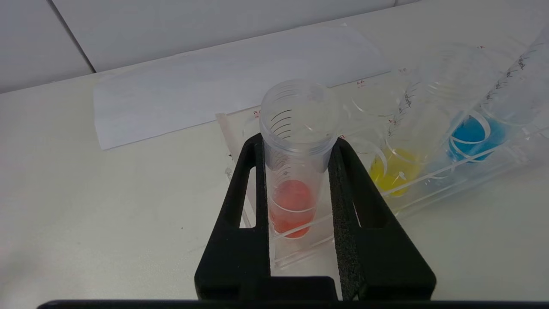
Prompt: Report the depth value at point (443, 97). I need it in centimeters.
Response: Around 12.6 cm.

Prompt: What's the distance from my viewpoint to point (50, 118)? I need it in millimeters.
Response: Around 260 mm.

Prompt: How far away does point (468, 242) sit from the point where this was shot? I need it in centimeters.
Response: Around 19.7 cm.

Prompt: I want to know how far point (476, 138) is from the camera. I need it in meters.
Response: Around 0.186 m.

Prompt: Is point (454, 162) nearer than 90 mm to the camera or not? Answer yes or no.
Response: No.

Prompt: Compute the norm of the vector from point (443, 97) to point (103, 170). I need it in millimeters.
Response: Around 244 mm.

